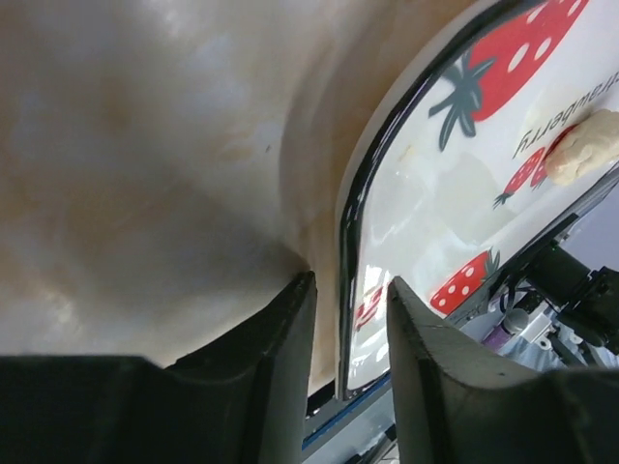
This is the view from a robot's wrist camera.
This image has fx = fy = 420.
What's the z-distance of the spot at pixel <421, 294> from the camera? Roughly is fine.
Answer: 259 millimeters
delta depth the spot at pixel <327, 309> vs the spot at pixel <162, 86>? Roughly is fine.
Answer: 113 millimeters
what depth is the spot at pixel <152, 226> at
Roughly is fine.
Answer: 88 millimeters
which is deeper the spot at pixel <172, 340> or the spot at pixel <128, 281>
Answer: the spot at pixel <172, 340>
Is the spot at pixel <126, 123> at less than 130 millimeters from the camera?
Answer: yes
How far would I have to move to get from the spot at pixel <128, 281> to the spot at pixel <421, 294> in a straight line? Roughly is fine.
Answer: 200 millimeters
I need the actual distance from the spot at pixel <152, 226> to the spot at pixel <162, 86>, not the on-screen one. Roughly is fine.
Answer: 31 millimeters
Report the point-to-point distance between the spot at pixel <327, 309> and the spot at pixel <172, 340>. Roughly is fine.
Answer: 76 millimeters
